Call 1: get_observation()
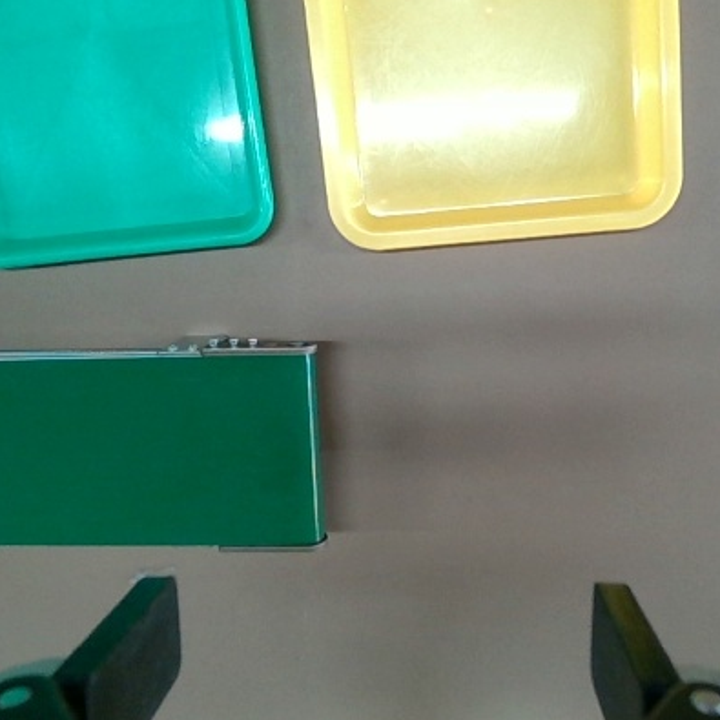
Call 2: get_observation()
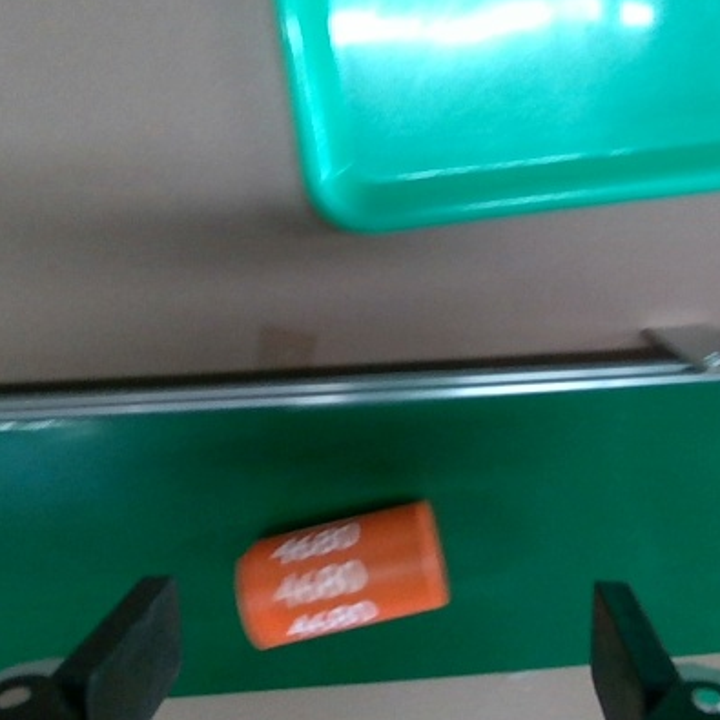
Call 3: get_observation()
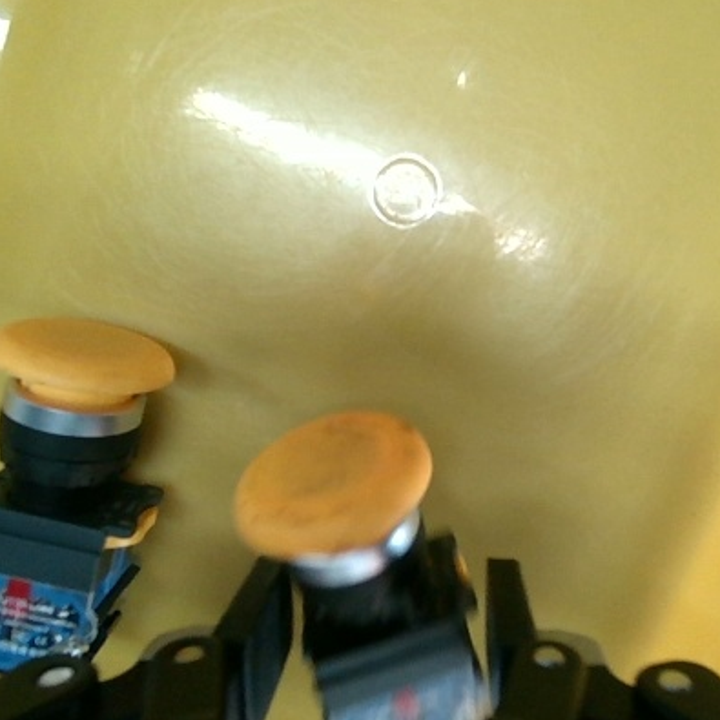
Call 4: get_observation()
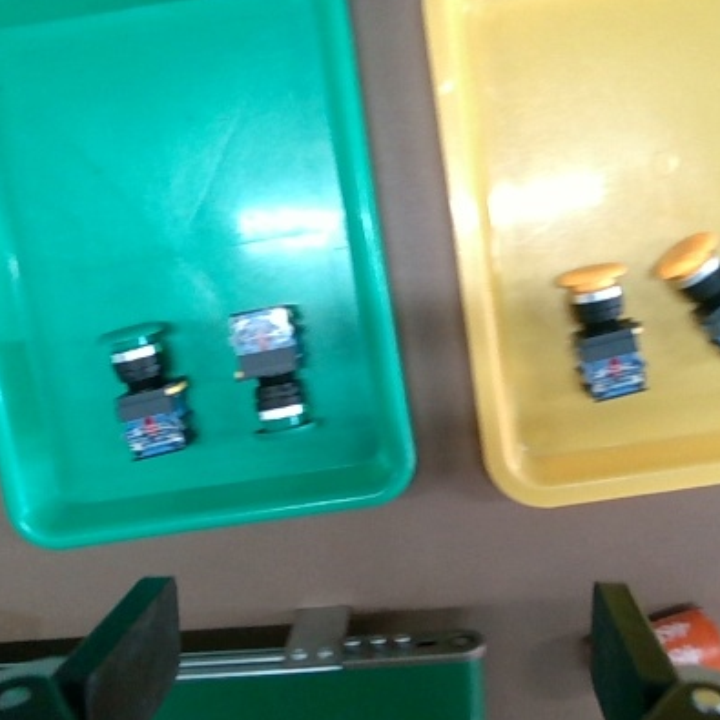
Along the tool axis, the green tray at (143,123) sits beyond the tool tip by 28.4 cm.
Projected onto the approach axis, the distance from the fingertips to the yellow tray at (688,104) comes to 28.2 cm.
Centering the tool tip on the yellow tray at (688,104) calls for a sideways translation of 16.5 cm right.
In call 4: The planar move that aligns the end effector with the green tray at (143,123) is 16.6 cm left and 16.2 cm up.
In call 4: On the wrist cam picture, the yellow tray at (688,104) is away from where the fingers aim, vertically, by 17.3 cm up.
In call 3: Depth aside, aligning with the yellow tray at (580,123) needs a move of 4.6 cm right and 11.3 cm up.
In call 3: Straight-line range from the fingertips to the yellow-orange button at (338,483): 4.2 cm.
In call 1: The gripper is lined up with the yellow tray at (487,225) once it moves 5.2 cm right and 10.6 cm up.
